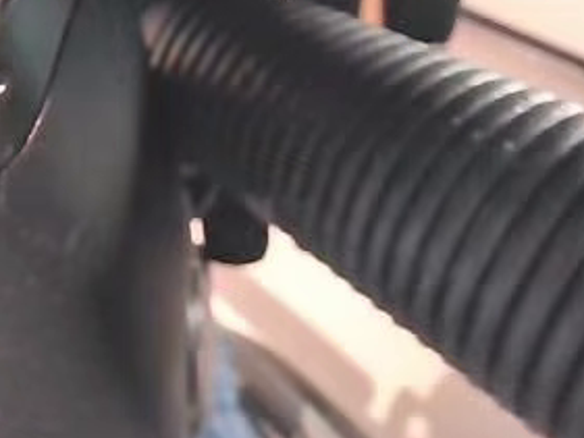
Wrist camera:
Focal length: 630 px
Relative to the camera, the surface at <179, 331> sits at a depth of 9.8 cm.
Seen from the camera, the surface at <580, 196> lies at a depth of 5.9 cm.
The camera depth at the surface at <454, 102> is 6.7 cm.
The z-distance from the camera to the surface at <102, 372> is 8.9 cm.
Measured from the camera, the surface at <167, 252> is 9.1 cm away.
